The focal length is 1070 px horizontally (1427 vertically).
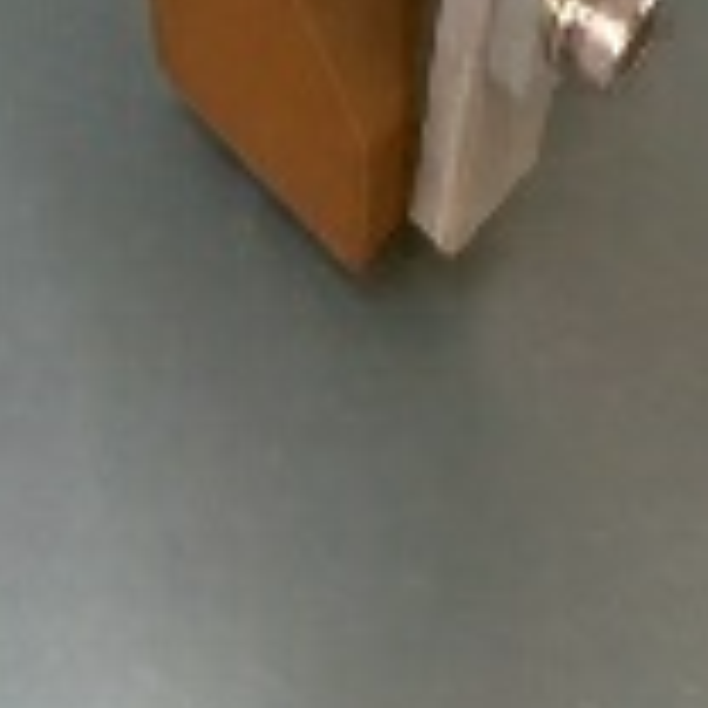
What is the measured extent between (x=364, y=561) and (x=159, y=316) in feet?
0.124

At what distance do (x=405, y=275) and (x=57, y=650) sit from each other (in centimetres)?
5.9

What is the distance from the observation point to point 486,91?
0.121m

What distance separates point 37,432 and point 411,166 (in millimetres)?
55

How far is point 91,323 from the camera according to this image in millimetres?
144

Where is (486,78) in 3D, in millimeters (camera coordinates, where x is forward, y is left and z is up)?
(119, -15, 23)

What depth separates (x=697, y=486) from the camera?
0.140 metres

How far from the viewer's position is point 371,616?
0.132 meters

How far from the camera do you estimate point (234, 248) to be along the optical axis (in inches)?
5.90

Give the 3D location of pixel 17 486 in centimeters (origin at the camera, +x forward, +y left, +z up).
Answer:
(13.5, 4.3, -1.3)

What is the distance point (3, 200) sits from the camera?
0.151 m

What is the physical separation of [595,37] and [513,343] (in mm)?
43

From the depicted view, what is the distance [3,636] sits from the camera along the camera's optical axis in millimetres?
128

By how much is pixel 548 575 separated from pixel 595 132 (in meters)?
0.053

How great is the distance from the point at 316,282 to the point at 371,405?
0.016 meters

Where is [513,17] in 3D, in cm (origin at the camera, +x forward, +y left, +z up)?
(11.2, -1.7, 2.7)

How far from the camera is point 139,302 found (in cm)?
14.6

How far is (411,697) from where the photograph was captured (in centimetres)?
12.8
